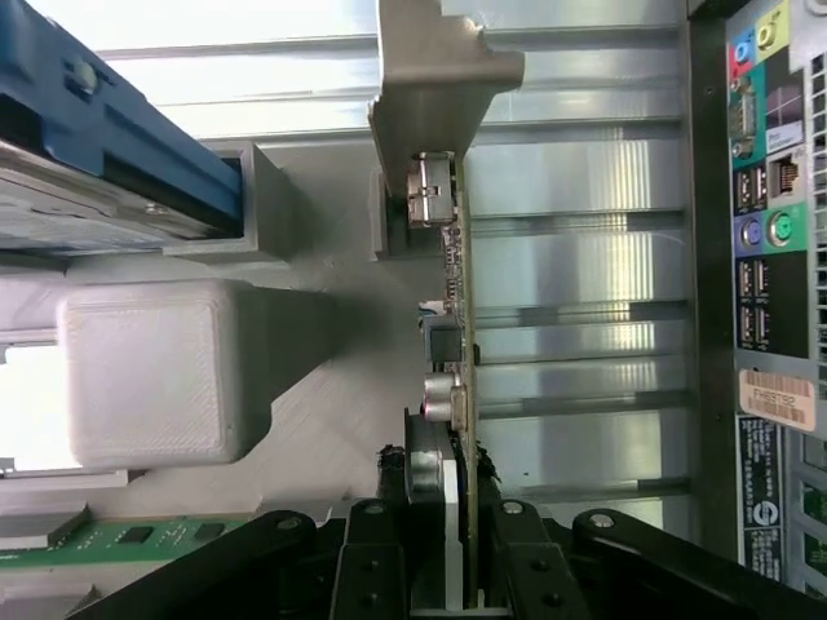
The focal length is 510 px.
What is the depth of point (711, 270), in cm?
20.3
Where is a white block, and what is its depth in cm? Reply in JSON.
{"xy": [168, 355], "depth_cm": 7.4}
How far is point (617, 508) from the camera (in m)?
0.223
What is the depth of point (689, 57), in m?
0.201
